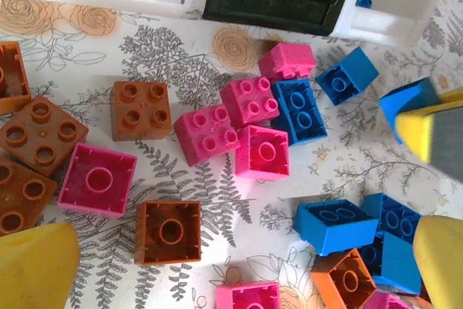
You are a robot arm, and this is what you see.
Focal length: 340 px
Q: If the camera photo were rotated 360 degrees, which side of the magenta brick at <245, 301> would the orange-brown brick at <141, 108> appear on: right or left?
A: left
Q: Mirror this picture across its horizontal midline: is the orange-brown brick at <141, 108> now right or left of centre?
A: left
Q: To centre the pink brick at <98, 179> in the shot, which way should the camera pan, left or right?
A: left
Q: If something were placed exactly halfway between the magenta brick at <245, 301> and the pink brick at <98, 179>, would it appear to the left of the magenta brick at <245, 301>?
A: yes
